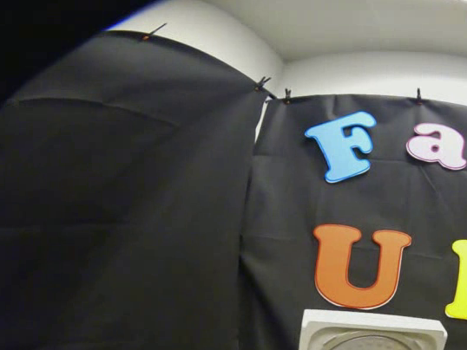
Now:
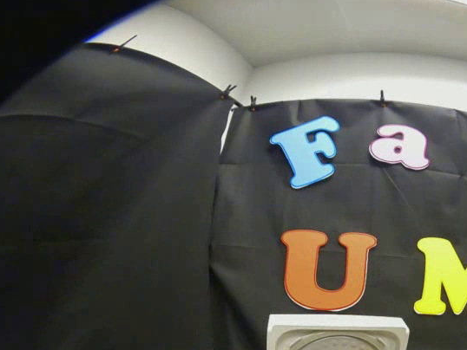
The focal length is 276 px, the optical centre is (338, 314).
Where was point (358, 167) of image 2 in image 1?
[395, 164]
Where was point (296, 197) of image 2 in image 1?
[330, 192]
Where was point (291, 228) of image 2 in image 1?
[324, 222]
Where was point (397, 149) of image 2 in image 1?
[435, 148]
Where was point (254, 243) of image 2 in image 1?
[286, 235]
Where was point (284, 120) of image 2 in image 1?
[319, 114]
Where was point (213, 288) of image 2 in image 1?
[241, 279]
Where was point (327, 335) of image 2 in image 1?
[363, 335]
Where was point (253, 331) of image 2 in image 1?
[281, 325]
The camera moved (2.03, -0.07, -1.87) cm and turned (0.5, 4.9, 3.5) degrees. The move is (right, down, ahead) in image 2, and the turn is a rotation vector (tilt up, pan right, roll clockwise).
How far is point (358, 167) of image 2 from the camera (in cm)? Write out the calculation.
In image 1: (395, 164)
Lens distortion: too large to triangulate
Depth by eye ≈ 83.5 cm
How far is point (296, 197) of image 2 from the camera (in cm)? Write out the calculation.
In image 1: (330, 192)
Lens distortion: too large to triangulate
Depth by eye ≈ 86.7 cm
